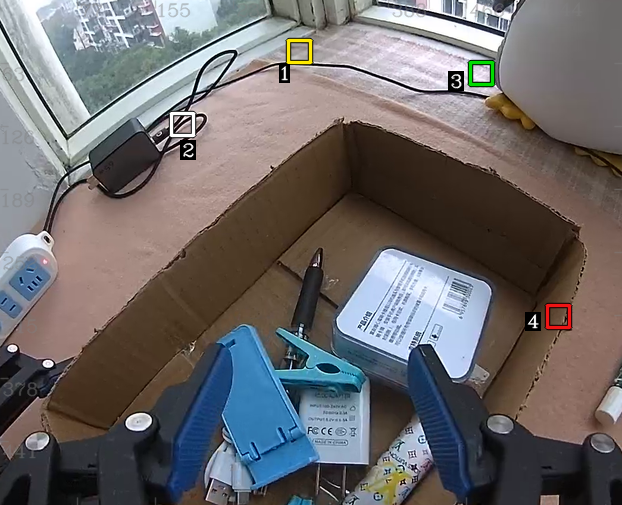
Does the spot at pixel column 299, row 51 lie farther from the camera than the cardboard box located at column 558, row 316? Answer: Yes.
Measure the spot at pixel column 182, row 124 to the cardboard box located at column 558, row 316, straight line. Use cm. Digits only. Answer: 39.4
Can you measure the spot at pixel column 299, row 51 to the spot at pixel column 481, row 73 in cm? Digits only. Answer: 24.1
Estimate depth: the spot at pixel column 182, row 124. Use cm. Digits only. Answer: 38.0
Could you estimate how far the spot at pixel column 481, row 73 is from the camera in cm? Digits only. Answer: 36.2
